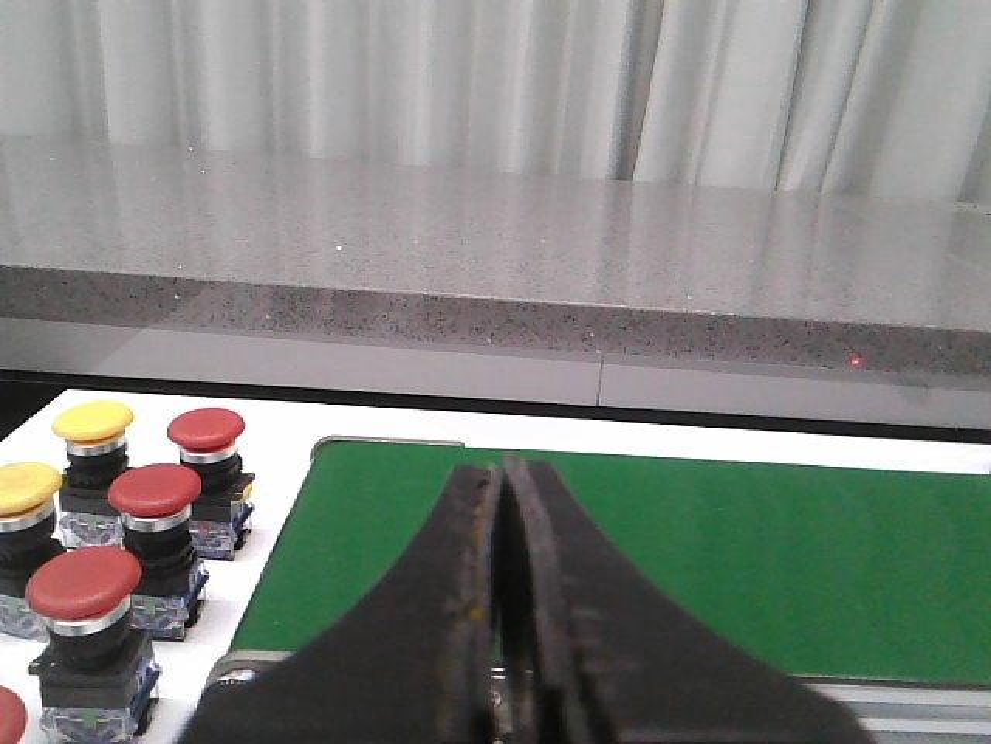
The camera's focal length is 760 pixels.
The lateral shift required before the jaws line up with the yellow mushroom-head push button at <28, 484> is 20.4 centimeters to the left.
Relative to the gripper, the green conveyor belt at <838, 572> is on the right.
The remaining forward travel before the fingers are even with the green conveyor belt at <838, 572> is 17.4 centimeters.
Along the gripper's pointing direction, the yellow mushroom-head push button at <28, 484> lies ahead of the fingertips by 20.2 centimeters.
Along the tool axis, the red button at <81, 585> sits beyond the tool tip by 14.1 centimeters.
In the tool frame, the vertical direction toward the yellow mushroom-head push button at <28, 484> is down.
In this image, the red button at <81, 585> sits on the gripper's left.
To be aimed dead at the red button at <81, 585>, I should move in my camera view down.
